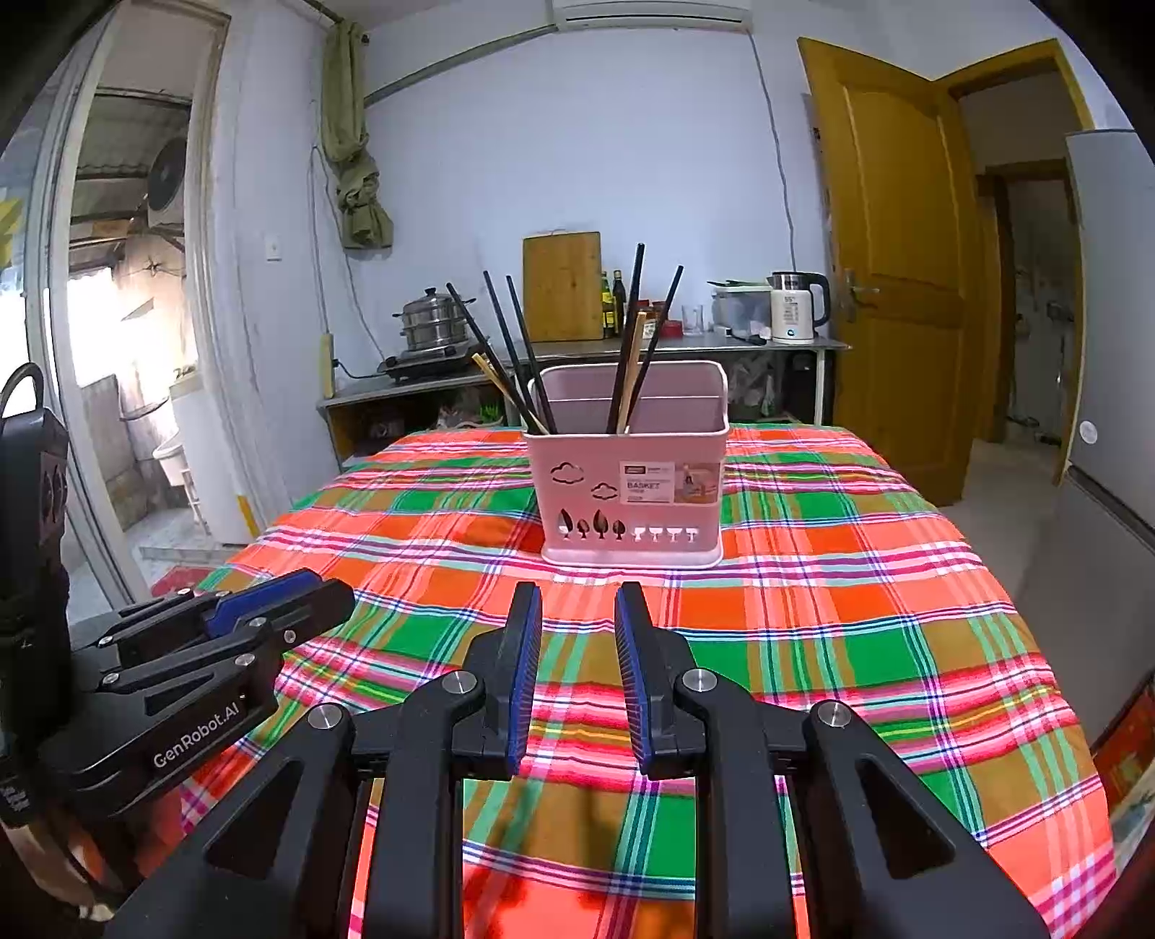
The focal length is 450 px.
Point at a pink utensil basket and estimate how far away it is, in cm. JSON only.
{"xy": [639, 497], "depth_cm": 32.3}
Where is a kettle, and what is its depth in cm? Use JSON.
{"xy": [792, 301], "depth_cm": 121.1}
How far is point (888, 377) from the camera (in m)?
1.35
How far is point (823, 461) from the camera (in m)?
0.45
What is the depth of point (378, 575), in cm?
35.7
